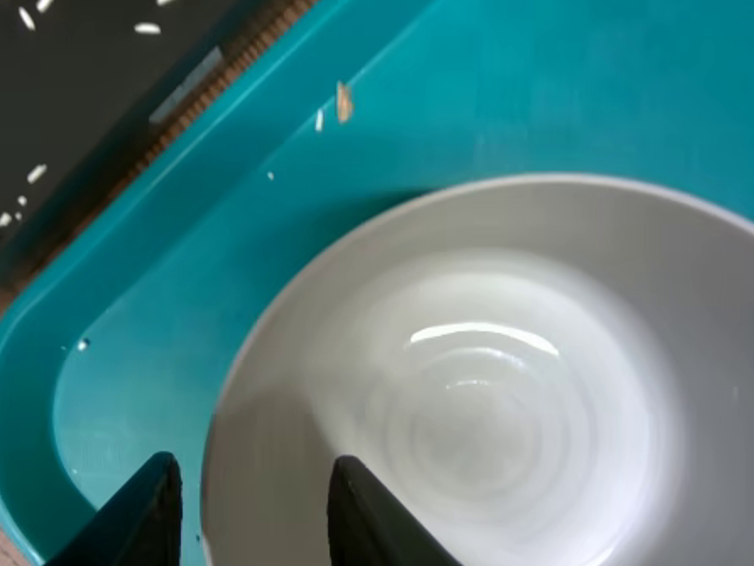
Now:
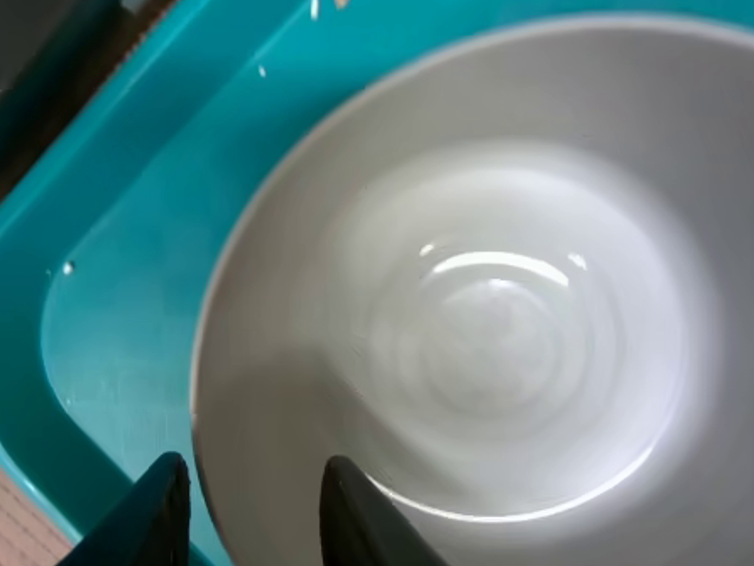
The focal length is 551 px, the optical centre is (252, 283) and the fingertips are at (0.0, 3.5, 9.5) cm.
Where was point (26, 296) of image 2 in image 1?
[44, 368]
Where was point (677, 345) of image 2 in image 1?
[639, 439]
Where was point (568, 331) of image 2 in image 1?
[546, 419]
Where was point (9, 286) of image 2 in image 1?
[28, 361]
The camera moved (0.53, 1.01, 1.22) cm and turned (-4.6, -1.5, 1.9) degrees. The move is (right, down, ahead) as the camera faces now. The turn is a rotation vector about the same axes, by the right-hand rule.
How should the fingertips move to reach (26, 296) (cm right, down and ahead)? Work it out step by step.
Match in image 1: (44, 368)
Lens distortion: small
Corrected for the turn = (44, 368) rotated by (4.6, 1.5, -1.9) degrees = (64, 329)
Parallax in x = 64 - 26 = 38 px
Pixels from centre = 64 - 252 = -188 px
Depth = (focal length * move right - pixels from centre * move ahead) / parallax = (551 * 0.53 - (-188) * 1.22) / 38 = (292.03 - (-229.36)) / 38 = 521.39 / 38 = 13.7 cm
Right of the camera = (x - centre x) * depth / focal length = (26 - 252) * 13.7 / 551 = -5.6 cm
Down from the camera = (y - centre y) * depth / focal length = (296 - 283) * 13.7 / 551 = 0.3 cm
Offset = (right, down, depth) - fingertips = (-5.6, 0.3, 13.7) - (0.0, 3.5, 9.5) = (-5.6, -3.2, 4.2) cm
Would closing now pinch that exact spot? no
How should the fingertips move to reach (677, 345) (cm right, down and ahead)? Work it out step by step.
Match in image 1: (639, 439)
Lens distortion: small
Corrected for the turn = (639, 439) rotated by (4.6, 1.5, -1.9) degrees = (658, 382)
Parallax in y = 382 - 345 = 37 px
Pixels from centre = 382 - 283 = 99 px
Depth = (focal length * move down - pixels from centre * move ahead) / parallax = (551 * 1.01 - 99 * 1.22) / 37 = (556.51 - 120.78) / 37 = 435.73 / 37 = 11.8 cm
Right of the camera = (x - centre x) * depth / focal length = (677 - 252) * 11.8 / 551 = 9.1 cm
Down from the camera = (y - centre y) * depth / focal length = (345 - 283) * 11.8 / 551 = 1.3 cm
Offset = (right, down, depth) - fingertips = (9.1, 1.3, 11.8) - (0.0, 3.5, 9.5) = (9.1, -2.2, 2.3) cm
Would closing now pinch that exact spot? no
